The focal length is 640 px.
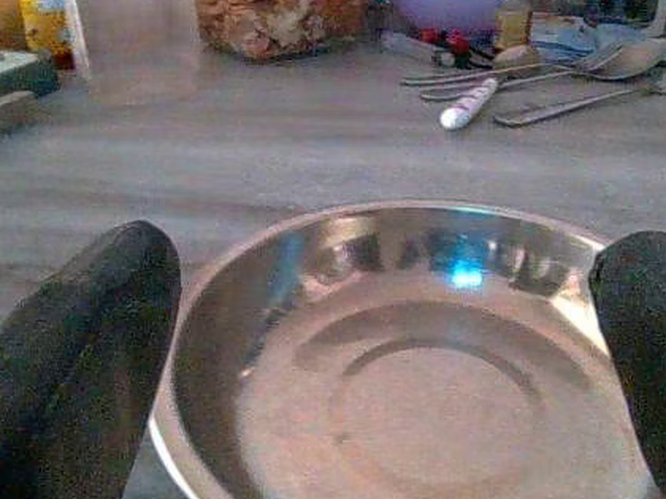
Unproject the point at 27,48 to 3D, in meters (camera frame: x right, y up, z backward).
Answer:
(-0.238, 0.157, -0.493)

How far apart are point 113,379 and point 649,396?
67 millimetres

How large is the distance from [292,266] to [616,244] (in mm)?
120

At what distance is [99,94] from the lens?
399 mm

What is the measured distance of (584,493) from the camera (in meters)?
0.14

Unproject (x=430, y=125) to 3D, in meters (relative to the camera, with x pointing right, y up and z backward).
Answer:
(0.054, 0.068, -0.347)

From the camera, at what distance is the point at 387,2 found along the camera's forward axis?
1.692ft

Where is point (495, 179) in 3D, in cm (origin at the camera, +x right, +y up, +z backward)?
(7.4, 3.2, -28.7)

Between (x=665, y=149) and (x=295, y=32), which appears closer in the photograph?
(x=665, y=149)

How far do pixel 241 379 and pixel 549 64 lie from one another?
1.141 feet

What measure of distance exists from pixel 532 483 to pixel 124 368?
0.350 ft

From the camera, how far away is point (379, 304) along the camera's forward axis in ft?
0.66

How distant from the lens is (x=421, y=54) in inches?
18.15

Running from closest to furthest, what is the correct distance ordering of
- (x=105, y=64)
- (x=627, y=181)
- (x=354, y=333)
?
(x=354, y=333)
(x=627, y=181)
(x=105, y=64)

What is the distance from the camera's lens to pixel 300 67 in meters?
0.45

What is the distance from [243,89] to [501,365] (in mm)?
289

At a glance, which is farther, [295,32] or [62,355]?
[295,32]

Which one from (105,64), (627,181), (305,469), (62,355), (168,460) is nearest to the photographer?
(62,355)

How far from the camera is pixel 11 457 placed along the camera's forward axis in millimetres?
57

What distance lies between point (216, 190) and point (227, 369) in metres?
0.13

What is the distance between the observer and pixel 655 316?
8.0cm

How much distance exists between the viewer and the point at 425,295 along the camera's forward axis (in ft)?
0.67

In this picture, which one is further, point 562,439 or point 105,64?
point 105,64
